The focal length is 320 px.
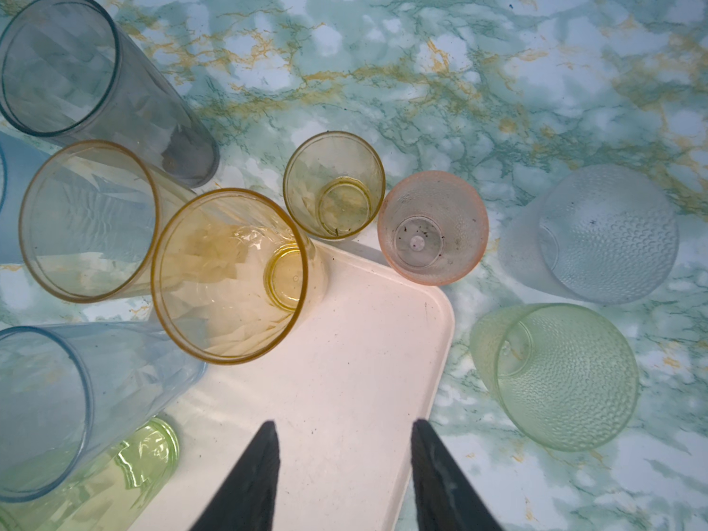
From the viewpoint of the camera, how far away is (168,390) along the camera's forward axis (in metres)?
0.234

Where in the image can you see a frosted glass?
[601, 234]

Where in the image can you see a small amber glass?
(333, 185)

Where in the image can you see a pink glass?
(432,227)

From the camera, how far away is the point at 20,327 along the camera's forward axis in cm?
16.5

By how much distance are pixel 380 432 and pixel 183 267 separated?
0.209 metres

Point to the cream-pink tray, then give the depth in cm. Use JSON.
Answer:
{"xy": [331, 374], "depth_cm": 28.9}

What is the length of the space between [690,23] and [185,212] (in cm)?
44.5

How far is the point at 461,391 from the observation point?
0.929 ft

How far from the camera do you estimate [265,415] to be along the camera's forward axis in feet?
0.957

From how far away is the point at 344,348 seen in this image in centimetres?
29.0

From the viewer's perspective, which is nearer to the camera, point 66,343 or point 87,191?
point 66,343

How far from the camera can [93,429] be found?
16.2 centimetres

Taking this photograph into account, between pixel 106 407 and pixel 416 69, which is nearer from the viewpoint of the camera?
pixel 106 407

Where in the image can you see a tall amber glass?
[230, 275]

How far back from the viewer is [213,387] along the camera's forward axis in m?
0.297

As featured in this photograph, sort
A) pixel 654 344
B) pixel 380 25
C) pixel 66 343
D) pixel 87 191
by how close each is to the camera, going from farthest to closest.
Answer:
pixel 380 25
pixel 654 344
pixel 87 191
pixel 66 343

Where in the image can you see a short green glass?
[561, 374]

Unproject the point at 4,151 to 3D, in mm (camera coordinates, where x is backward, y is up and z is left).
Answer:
(-178, 63, 206)

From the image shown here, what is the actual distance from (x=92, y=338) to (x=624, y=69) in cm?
45.8

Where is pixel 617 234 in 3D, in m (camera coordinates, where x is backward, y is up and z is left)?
(-0.189, 0.017, -0.153)

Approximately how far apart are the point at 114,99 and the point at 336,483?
0.315 m

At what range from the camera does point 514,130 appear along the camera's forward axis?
11.52 inches
